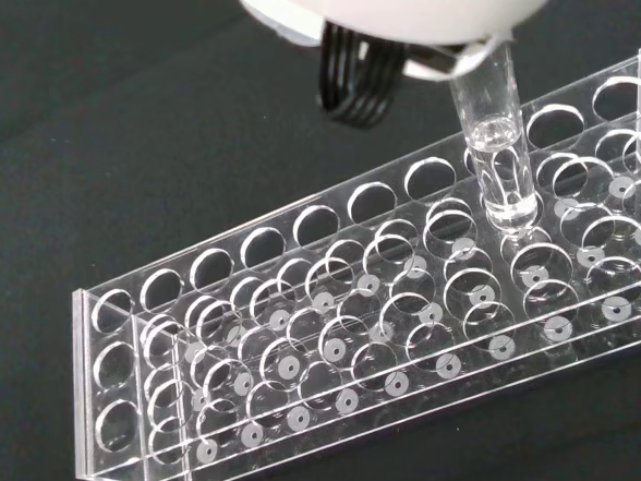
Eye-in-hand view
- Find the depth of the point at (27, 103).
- approximately 0.480 m
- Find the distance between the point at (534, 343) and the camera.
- approximately 0.273 m
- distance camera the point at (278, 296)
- approximately 0.320 m
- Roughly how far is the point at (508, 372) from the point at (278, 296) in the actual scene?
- approximately 0.111 m
